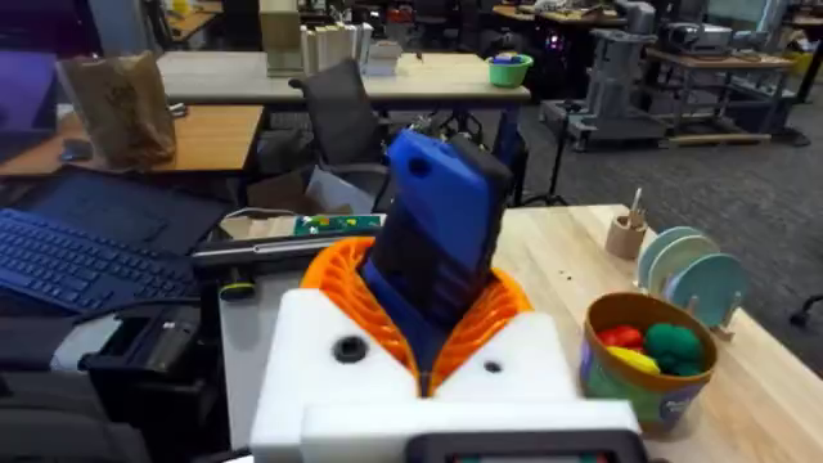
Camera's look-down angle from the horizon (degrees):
28
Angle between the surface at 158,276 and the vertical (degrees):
77
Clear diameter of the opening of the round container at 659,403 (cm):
13.1
